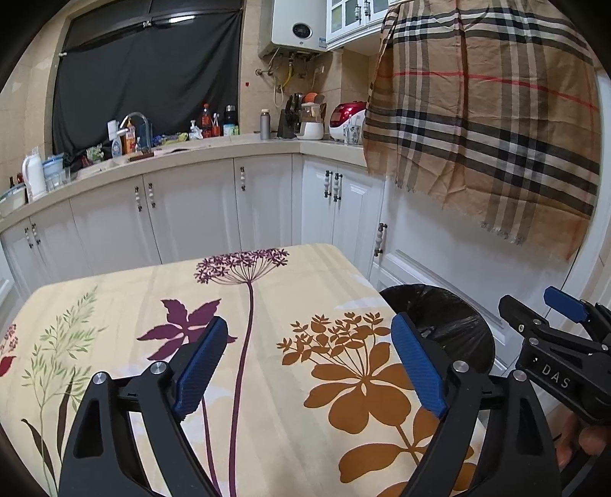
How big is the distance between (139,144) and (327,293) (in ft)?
5.100

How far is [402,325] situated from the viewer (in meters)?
0.097

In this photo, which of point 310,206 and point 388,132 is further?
point 310,206

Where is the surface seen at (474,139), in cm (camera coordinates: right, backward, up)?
(33.3, -34.1, 23.6)

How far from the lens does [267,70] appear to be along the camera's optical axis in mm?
1217

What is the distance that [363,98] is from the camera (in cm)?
124.1

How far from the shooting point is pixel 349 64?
1.100 metres

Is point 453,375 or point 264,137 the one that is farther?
point 264,137

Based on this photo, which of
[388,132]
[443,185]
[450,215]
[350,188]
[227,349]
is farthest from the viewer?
[350,188]

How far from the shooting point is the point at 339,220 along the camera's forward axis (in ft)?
3.137

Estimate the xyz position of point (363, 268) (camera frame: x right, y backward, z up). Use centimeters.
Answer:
(21.0, -88.3, -4.6)

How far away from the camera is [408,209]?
24.55 inches

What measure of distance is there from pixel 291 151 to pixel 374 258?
66.4 centimetres

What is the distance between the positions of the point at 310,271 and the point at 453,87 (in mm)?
488

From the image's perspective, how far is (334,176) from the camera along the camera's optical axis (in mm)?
872

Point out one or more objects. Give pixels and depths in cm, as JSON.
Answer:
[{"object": "flowered tablecloth", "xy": [267, 306], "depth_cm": 30.7}, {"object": "cluttered counter", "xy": [183, 149], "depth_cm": 87.6}]

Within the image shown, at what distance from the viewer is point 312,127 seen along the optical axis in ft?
3.934

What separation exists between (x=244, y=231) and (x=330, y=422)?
1106 millimetres
